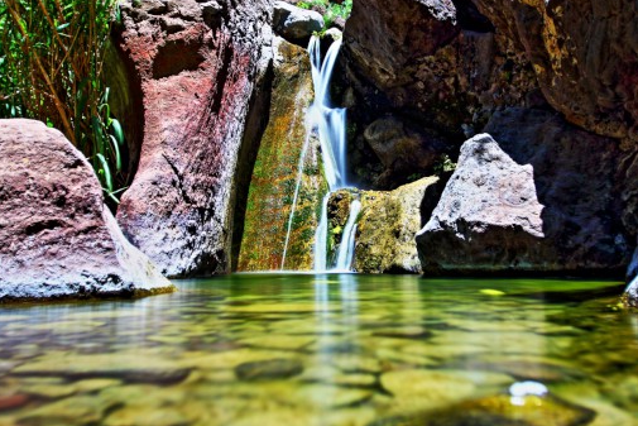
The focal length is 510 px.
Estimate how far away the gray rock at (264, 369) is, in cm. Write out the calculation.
Endpoints: (234, 371), (303, 366)
Actual size ≈ 21.3 cm
Size in the image = √((303 - 234)² + (371 - 366)²) = 69 px
Depth = focal length × actual size / size in the image = 510 × 21.3 / 69 = 157.4 cm
